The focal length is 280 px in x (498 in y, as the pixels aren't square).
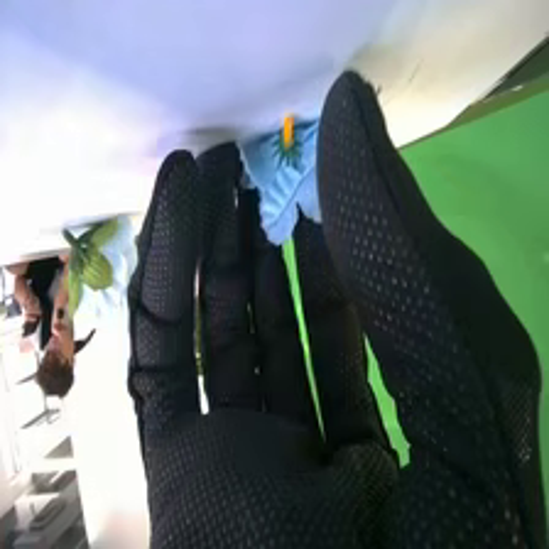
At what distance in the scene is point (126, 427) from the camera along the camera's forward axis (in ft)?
9.269

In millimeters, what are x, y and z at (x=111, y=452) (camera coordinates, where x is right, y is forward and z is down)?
(-1741, 2885, 1062)

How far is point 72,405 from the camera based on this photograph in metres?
2.943

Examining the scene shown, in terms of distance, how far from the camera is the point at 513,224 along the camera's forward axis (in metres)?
1.007

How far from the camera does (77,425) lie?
9.681 ft

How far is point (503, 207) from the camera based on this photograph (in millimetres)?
1007

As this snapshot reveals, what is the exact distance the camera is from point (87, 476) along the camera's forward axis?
9.769ft

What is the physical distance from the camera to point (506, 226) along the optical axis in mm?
1011

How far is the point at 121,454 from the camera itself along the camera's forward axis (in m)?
2.863

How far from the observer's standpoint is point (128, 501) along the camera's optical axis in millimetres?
2879
